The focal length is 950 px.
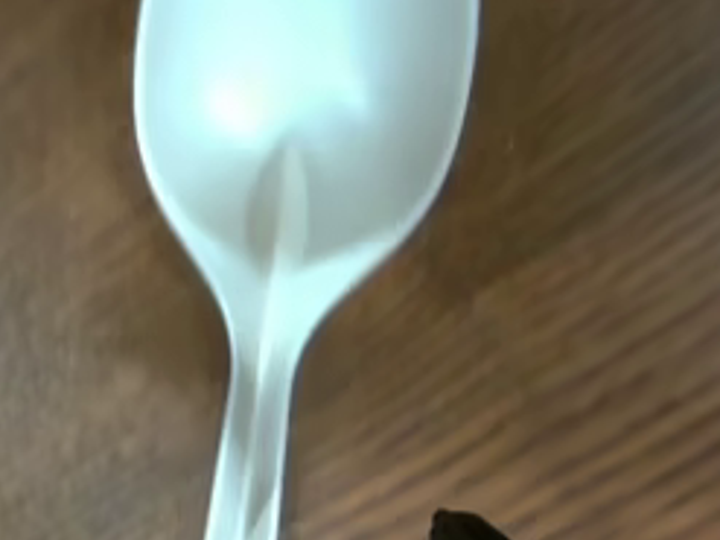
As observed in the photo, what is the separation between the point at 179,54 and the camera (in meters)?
0.108

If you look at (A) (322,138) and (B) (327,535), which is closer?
(A) (322,138)

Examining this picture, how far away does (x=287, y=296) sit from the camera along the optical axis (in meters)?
0.115

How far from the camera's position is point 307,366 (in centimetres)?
12.6

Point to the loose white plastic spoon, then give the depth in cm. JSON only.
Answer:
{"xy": [307, 62], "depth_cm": 10.9}

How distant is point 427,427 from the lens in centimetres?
12.9

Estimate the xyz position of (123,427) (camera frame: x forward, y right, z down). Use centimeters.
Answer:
(12.7, -3.2, 2.2)

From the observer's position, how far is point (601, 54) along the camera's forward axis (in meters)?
0.118

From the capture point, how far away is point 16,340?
0.123 meters

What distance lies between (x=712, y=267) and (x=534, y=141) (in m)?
0.026

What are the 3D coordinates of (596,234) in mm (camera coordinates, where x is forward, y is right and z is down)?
(123, 28, -5)

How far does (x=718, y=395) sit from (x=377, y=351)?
0.042 meters

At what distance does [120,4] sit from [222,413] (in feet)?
0.181

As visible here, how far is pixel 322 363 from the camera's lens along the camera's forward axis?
126 mm

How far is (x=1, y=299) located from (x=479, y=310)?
62 millimetres

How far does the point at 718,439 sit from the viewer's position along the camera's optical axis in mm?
131
